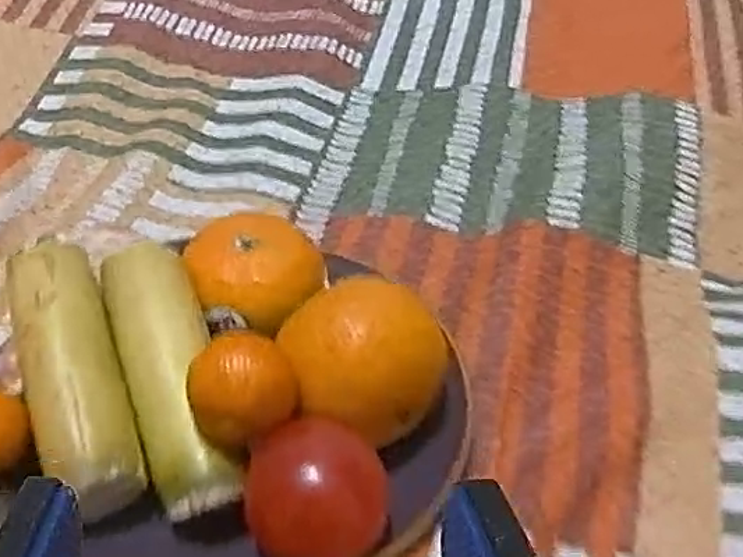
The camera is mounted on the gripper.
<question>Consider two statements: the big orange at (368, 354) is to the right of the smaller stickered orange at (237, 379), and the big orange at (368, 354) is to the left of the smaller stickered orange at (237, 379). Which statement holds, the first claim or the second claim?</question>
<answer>The first claim.</answer>
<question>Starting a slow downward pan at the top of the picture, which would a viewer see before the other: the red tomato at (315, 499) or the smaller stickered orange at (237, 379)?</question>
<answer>The smaller stickered orange.</answer>
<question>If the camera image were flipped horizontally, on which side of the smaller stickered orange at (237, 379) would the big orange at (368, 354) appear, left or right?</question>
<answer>Left.</answer>
